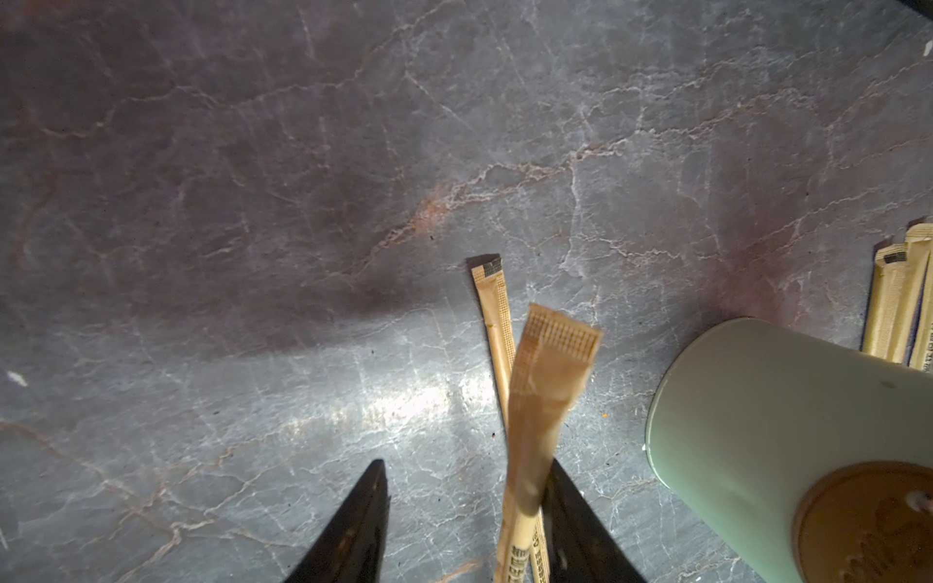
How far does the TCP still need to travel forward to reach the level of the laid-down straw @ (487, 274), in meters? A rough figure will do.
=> 0.06
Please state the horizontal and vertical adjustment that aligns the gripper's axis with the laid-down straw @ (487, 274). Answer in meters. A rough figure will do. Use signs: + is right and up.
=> 0.01, 0.03
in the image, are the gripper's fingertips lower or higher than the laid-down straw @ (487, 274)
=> lower
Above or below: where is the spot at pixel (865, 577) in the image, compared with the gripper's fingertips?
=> below
